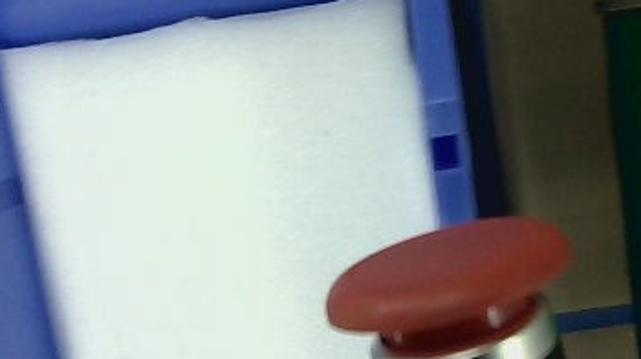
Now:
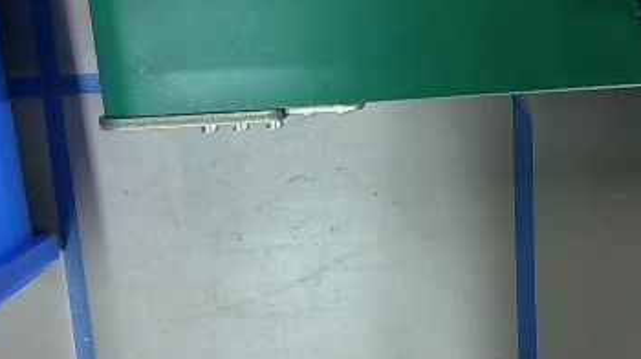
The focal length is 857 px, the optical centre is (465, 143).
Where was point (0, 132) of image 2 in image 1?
out of view
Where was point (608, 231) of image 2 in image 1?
out of view
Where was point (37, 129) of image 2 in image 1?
out of view
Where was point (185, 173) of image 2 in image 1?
out of view
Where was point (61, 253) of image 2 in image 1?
out of view
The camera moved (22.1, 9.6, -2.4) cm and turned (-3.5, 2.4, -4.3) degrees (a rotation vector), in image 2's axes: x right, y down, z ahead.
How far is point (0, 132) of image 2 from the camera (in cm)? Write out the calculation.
Same point in image 1: out of view, so can't triangulate
Depth by eye ≈ 42.7 cm
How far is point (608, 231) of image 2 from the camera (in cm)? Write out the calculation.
Same point in image 1: out of view, so can't triangulate
Depth by eye ≈ 45.9 cm
